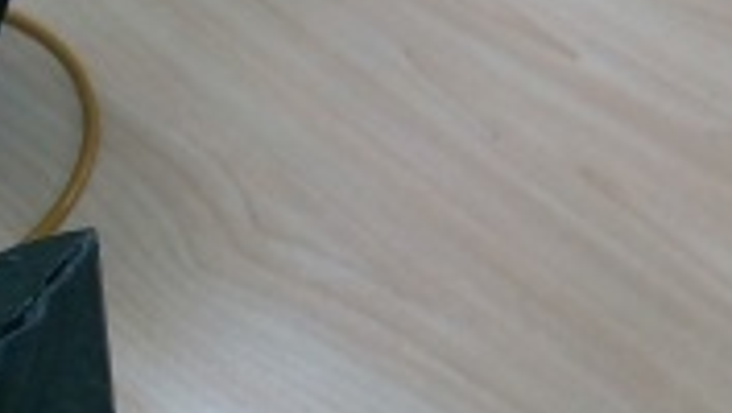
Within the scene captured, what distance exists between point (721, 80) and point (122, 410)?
0.917 feet

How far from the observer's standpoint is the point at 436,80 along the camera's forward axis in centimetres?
37.1

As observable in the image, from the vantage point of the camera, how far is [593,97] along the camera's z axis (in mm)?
373

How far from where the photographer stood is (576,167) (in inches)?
13.75

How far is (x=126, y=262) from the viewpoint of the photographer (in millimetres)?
307

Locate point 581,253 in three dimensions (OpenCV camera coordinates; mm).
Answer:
(78, 17, 324)

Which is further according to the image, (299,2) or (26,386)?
(299,2)

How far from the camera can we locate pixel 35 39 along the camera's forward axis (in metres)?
0.37

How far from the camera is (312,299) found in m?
0.30

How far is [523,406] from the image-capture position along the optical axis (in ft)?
0.94

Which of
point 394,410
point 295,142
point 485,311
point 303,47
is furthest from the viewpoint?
point 303,47

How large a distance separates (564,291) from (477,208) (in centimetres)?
4.5

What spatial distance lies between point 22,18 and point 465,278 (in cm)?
20.9

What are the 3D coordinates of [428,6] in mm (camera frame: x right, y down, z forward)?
(28, -89, 399)

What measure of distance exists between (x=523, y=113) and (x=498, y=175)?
0.118 ft

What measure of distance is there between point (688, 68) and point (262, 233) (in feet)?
0.66

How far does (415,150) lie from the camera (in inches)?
13.68

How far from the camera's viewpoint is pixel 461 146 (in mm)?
350

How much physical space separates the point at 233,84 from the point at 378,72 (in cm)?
5.9

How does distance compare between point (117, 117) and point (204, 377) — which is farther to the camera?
point (117, 117)

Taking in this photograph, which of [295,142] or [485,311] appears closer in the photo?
[485,311]

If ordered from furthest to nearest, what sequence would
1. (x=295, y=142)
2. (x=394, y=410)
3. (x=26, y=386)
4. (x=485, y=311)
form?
(x=295, y=142) → (x=485, y=311) → (x=394, y=410) → (x=26, y=386)

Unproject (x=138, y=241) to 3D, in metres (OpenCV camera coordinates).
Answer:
(-0.078, 0.012, 0.312)
